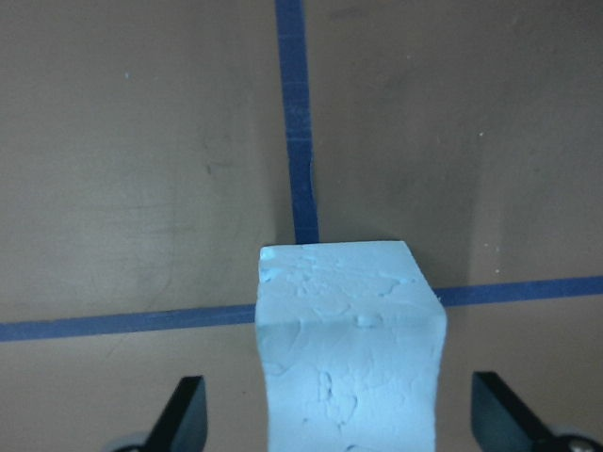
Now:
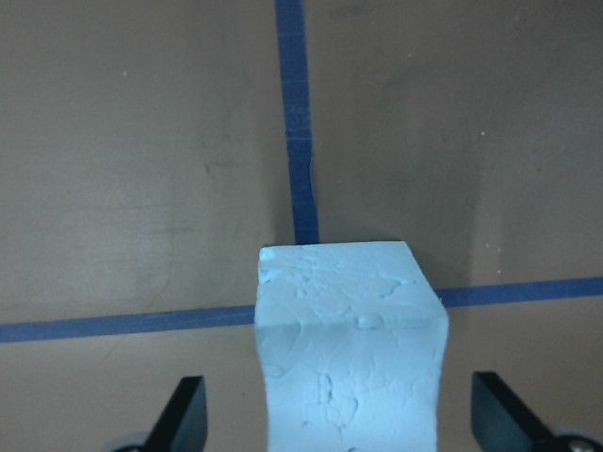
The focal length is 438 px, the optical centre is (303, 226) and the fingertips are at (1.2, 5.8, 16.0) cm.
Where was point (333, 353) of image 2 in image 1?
[332, 351]
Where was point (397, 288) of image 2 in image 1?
[396, 287]
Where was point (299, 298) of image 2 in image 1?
[299, 296]
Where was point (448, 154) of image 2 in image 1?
[447, 155]
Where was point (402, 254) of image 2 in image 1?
[401, 254]
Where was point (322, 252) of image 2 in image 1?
[322, 252]
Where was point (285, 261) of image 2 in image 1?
[285, 260]
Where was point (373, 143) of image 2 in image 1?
[370, 146]
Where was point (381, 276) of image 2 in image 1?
[380, 275]
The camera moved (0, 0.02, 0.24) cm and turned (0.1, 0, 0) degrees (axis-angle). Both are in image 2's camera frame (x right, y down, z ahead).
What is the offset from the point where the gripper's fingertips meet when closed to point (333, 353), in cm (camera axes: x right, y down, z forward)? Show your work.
Same point in image 1: (332, 351)
Lens distortion: small
Corrected for the turn = (332, 351) rotated by (-0.1, 0, 0) degrees = (332, 352)
Parallax in x = 332 - 333 = -1 px, too small to triangulate
Depth ≈ 13.3 cm
Right of the camera = (x - centre x) × depth / focal length = (333 - 303) × 13.3 / 438 = 0.9 cm
Down from the camera = (y - centre y) × depth / focal length = (353 - 226) × 13.3 / 438 = 3.9 cm
Offset = (right, down, depth) - fingertips = (0.9, 3.9, 13.3) - (1.2, 5.8, 16.0) = (-0.3, -1.9, -2.7) cm
Between the fingers? no
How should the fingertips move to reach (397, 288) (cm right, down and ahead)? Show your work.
Same point in image 1: (396, 287)
Lens distortion: small
Corrected for the turn = (396, 287) rotated by (-0.1, 0, 0) degrees = (396, 288)
Parallax in x = 396 - 397 = -1 px, too small to triangulate
Depth ≈ 14.6 cm
Right of the camera = (x - centre x) × depth / focal length = (397 - 303) × 14.6 / 438 = 3.1 cm
Down from the camera = (y - centre y) × depth / focal length = (288 - 226) × 14.6 / 438 = 2.1 cm
Offset = (right, down, depth) - fingertips = (3.1, 2.1, 14.6) - (1.2, 5.8, 16.0) = (1.9, -3.7, -1.4) cm
Between the fingers? no
